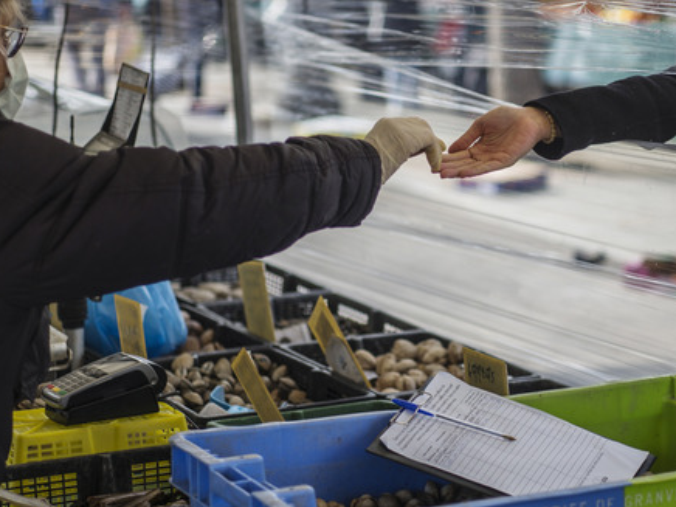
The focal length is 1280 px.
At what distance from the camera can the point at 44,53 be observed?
4.20m

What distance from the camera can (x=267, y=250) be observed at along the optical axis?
167 centimetres

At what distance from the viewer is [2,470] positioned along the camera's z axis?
66.4 inches

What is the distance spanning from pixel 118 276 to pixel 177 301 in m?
1.83

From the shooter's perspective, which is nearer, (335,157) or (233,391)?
(335,157)

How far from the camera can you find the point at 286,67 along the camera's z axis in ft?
12.6

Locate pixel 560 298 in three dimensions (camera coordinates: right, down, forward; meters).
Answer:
(0.47, 0.10, 2.68)

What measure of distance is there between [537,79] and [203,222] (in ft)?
5.51

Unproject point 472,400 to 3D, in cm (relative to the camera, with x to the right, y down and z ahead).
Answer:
(20, 21, 187)

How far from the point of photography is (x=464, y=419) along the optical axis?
5.93ft

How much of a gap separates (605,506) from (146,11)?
306cm

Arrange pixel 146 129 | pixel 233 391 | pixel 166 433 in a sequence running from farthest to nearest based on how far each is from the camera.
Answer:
pixel 146 129, pixel 233 391, pixel 166 433

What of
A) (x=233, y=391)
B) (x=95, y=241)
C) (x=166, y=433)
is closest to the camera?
(x=95, y=241)

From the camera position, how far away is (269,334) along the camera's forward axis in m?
2.94

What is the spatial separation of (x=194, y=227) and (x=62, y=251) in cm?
16

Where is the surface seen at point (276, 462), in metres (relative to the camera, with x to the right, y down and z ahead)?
(-0.08, 0.29, 1.82)

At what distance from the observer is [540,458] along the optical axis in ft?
5.71

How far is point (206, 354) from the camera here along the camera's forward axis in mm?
2924

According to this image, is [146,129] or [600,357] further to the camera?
[146,129]

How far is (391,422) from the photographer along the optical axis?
1807 mm

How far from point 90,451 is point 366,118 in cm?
148

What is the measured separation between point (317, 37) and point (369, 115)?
1.21 feet
